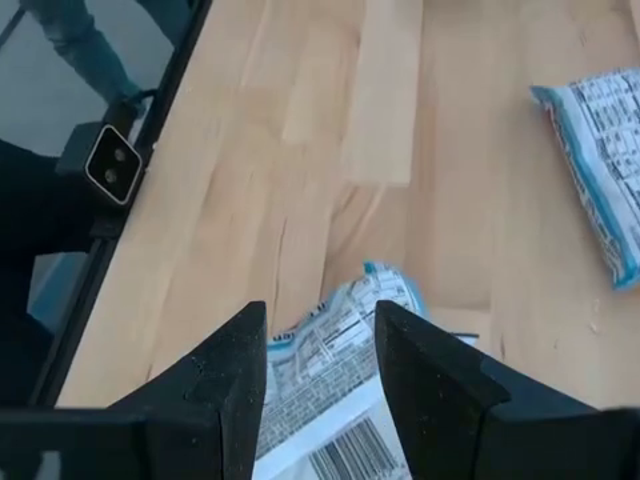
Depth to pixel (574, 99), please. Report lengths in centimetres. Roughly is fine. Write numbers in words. Twenty-five centimetres.
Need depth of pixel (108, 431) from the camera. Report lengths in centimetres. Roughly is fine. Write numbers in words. Three centimetres.
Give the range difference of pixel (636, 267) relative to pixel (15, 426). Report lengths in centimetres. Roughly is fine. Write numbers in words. Eighteen centimetres.
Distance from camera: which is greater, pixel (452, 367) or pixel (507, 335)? Pixel (507, 335).
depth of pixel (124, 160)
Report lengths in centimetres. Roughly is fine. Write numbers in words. Twenty-nine centimetres.
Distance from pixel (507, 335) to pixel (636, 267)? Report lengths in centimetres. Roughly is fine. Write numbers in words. Six centimetres.
